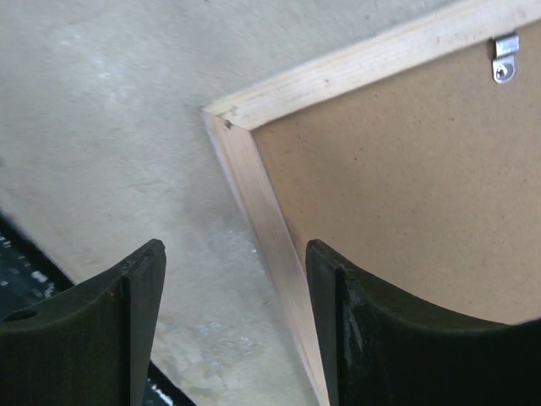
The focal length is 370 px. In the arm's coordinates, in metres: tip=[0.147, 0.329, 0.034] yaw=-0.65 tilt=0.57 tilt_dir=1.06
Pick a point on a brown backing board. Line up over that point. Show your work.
Brown backing board: pixel (430, 168)
Where the gripper would land: (241, 223)
Gap right in the picture ≈ 0.083 m
Gap up in the picture ≈ 0.028 m
Picture right, in the arm's axes = (cos(yaw), sin(yaw)) = (cos(-0.65), sin(-0.65)) = (0.796, -0.605)
Picture up, in the arm's axes = (-sin(yaw), cos(yaw)) = (0.605, 0.796)
Move = gap right × picture right + gap up × picture up = 0.083 × (0.796, -0.605) + 0.028 × (0.605, 0.796) = (0.083, -0.028) m
Target = tip + move = (0.147, 0.329) + (0.083, -0.028) = (0.230, 0.301) m
Length of the move = √(0.083² + (-0.028)²) = 0.088 m
Already lined up (within 0.02 m)? 0.088 ≥ 0.02, so no
